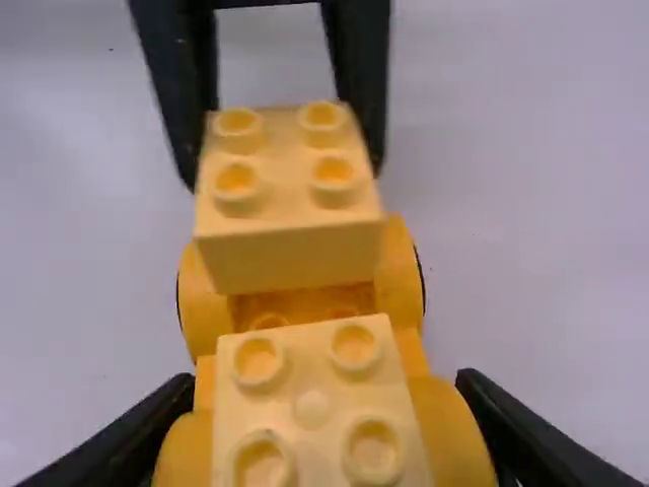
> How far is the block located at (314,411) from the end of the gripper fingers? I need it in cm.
About 3.4 centimeters from the block located at (314,411).
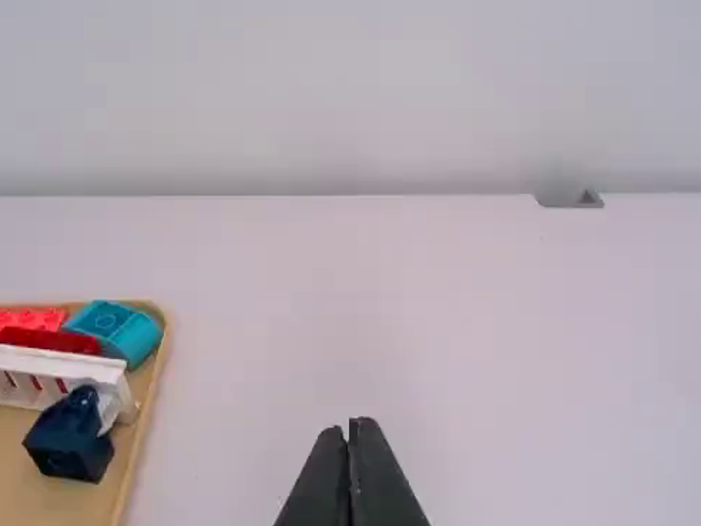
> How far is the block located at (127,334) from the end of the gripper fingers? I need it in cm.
About 30.0 centimeters from the block located at (127,334).
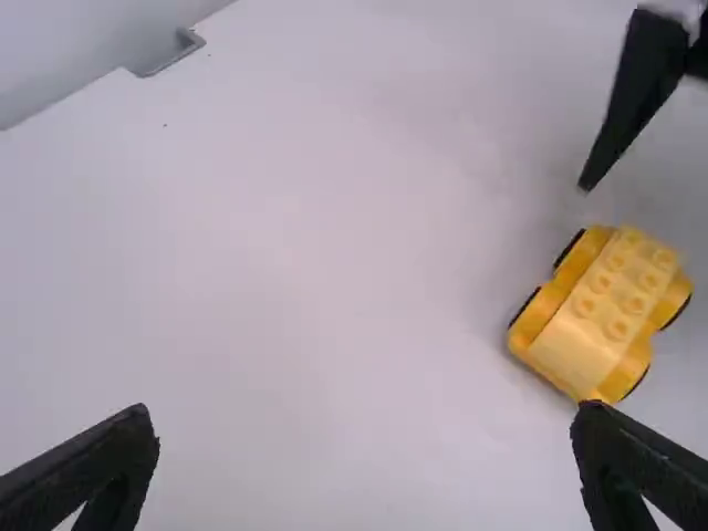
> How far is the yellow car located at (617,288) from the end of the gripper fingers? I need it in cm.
About 15.9 centimeters from the yellow car located at (617,288).
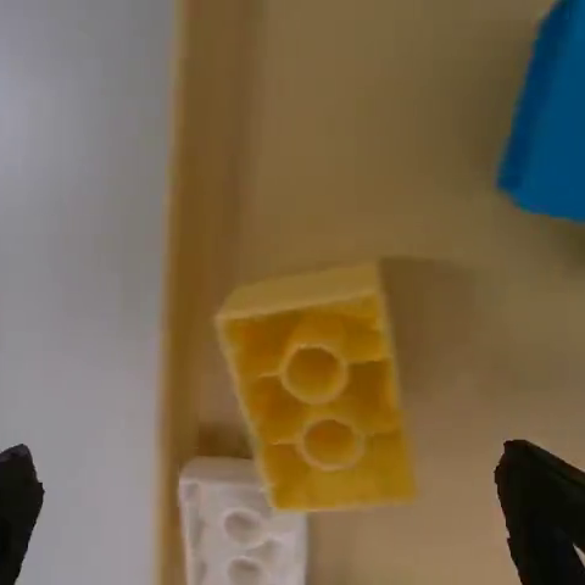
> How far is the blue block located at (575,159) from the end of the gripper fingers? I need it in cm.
About 7.5 centimeters from the blue block located at (575,159).
